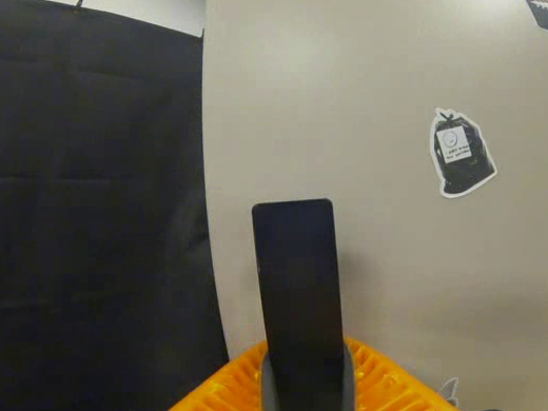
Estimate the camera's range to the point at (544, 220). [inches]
about 5.6 inches
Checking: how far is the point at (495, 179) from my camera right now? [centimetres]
about 15.1 centimetres
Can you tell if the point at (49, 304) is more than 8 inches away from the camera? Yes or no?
yes
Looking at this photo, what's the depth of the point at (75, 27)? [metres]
about 0.503 metres
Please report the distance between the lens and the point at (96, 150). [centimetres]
about 57.4 centimetres
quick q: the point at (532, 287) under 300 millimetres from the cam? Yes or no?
yes
